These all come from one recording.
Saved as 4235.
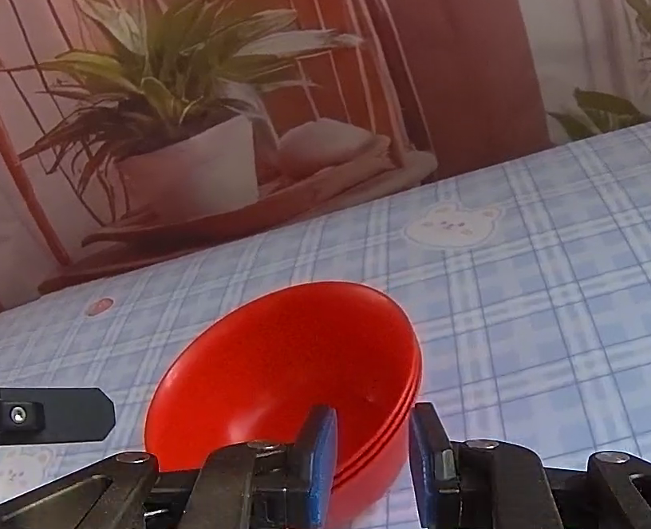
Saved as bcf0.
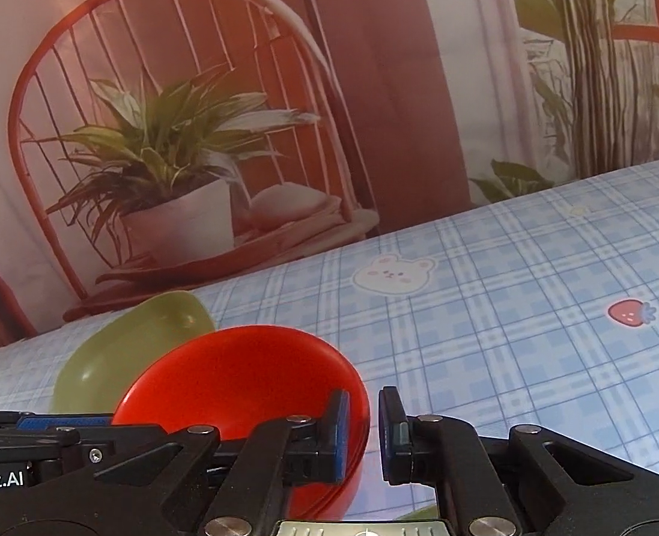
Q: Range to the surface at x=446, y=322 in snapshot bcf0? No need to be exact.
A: 280mm.
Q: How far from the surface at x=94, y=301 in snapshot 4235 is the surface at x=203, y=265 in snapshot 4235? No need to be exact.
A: About 113mm apart.
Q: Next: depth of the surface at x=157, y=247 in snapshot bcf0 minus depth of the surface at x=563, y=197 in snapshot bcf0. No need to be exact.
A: 177mm farther.
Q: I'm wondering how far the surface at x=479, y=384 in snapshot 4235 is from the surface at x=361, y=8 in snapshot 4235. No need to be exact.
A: Around 352mm.
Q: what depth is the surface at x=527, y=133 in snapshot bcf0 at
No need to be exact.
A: The surface at x=527, y=133 in snapshot bcf0 sits about 469mm away.
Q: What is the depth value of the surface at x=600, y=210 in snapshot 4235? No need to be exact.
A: Roughly 331mm from the viewpoint.
